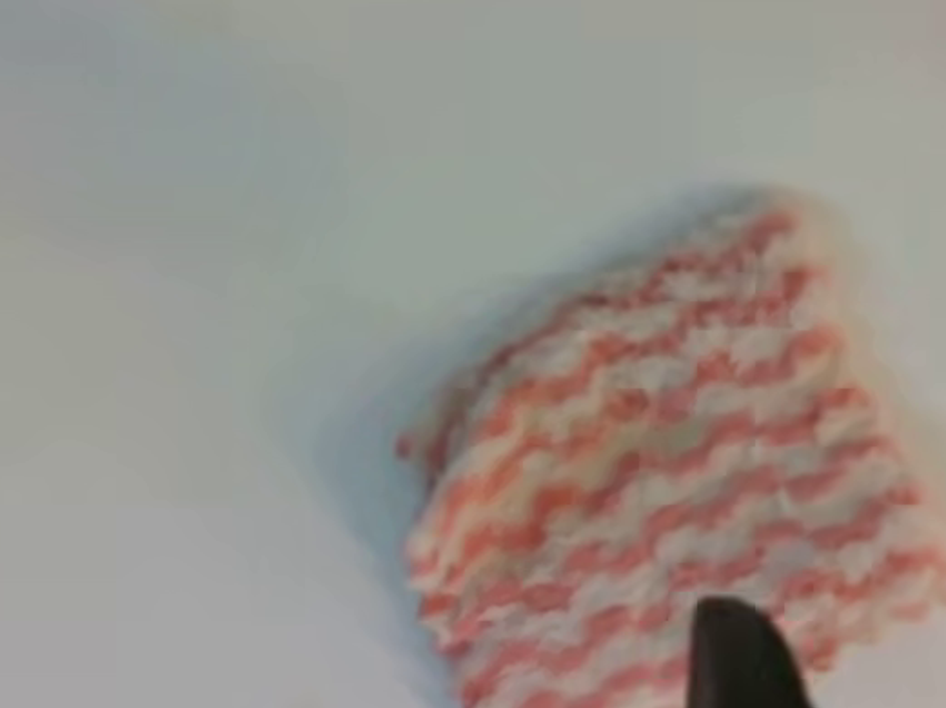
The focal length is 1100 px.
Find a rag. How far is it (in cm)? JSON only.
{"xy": [685, 505], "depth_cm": 24.7}
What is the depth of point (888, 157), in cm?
24.7
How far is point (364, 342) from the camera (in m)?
0.27
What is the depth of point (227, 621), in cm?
27.0
